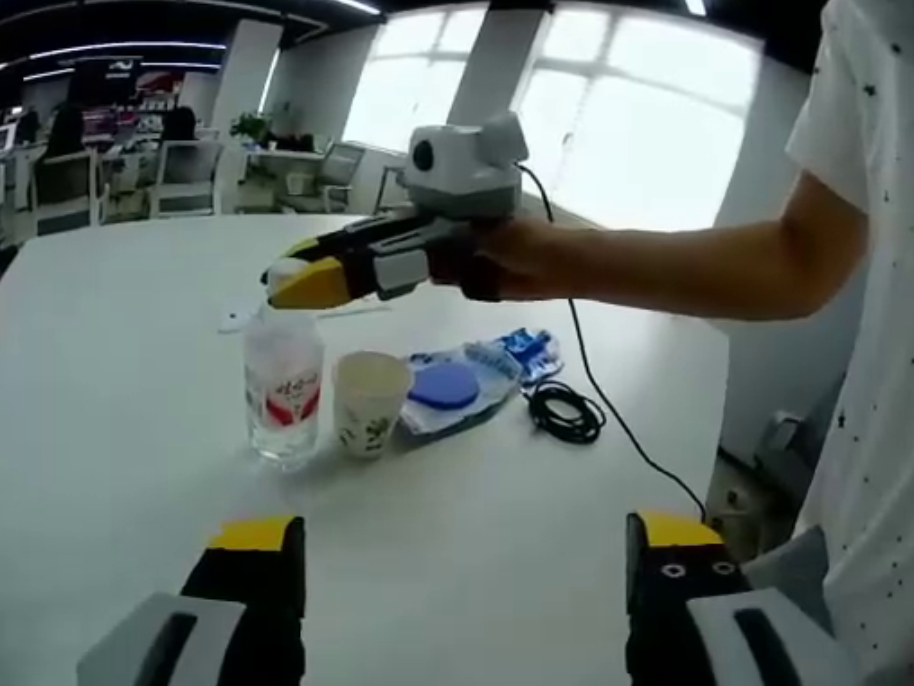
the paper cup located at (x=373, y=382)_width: 6 cm
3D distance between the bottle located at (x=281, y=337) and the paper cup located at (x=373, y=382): 10 cm
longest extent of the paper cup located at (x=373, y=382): 9 cm
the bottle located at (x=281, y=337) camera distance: 23 cm
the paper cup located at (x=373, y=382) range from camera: 32 cm
